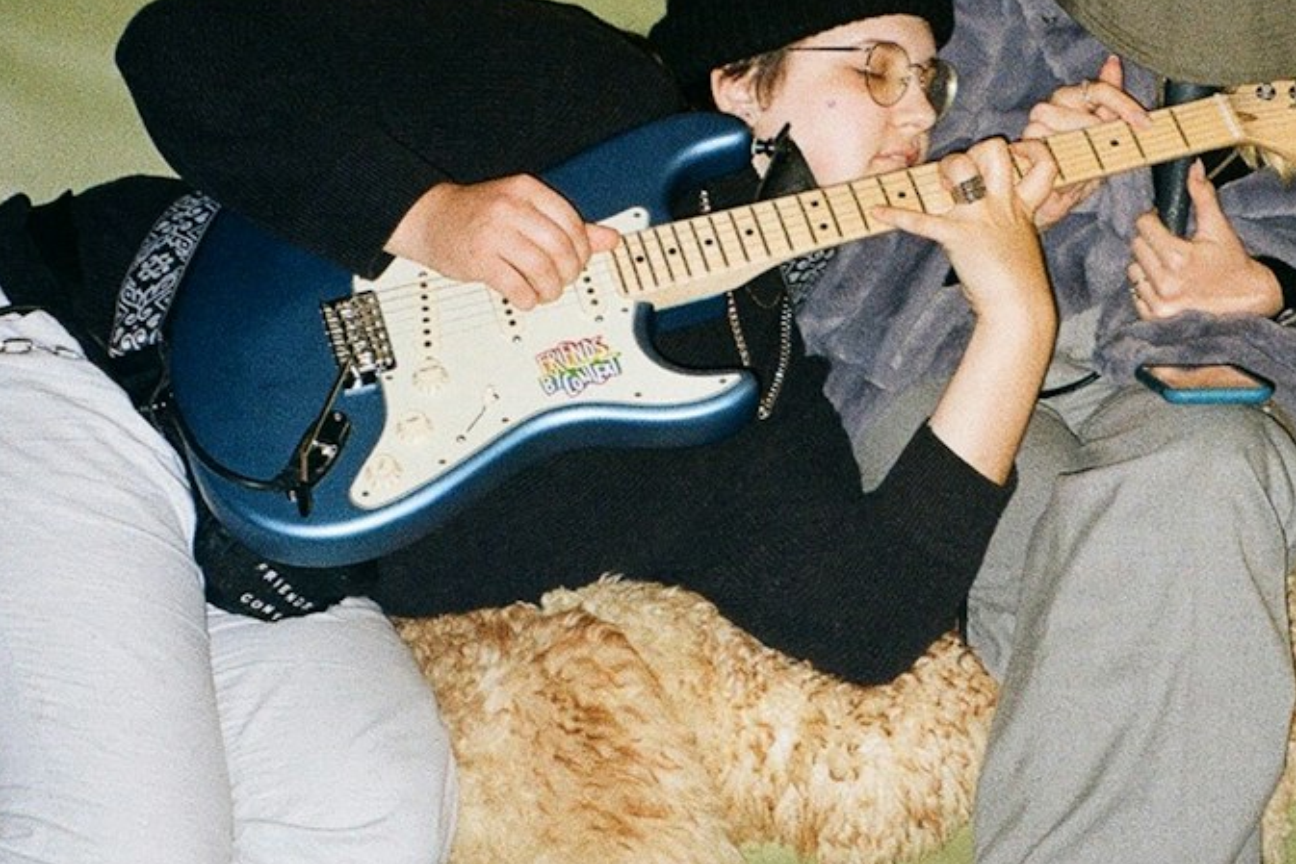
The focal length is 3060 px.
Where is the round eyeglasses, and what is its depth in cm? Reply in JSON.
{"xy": [886, 70], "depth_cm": 219.2}
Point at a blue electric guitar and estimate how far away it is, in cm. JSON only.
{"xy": [584, 370], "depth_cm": 208.8}
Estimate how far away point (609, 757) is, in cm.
211.6
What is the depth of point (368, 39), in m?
2.17
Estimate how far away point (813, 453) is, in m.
2.21
